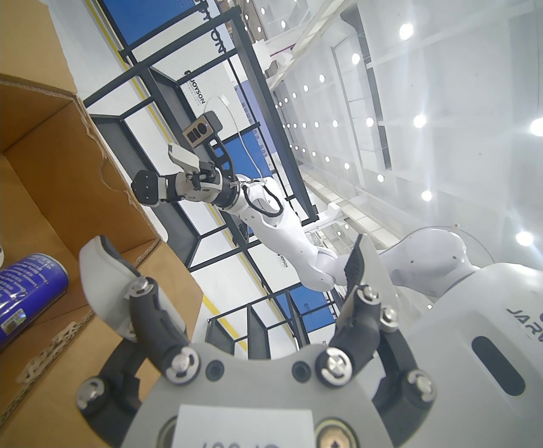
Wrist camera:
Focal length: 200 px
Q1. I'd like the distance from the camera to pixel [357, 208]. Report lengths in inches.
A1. Around 226.5 in.

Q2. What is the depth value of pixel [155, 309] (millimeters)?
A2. Around 72 mm.

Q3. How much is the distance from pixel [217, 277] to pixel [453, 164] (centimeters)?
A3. Around 471.3 cm.

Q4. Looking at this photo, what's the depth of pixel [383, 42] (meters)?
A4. Around 3.624 m.

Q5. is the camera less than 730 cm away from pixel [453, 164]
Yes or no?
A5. Yes.

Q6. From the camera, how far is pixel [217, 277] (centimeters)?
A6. Around 239.7 cm.

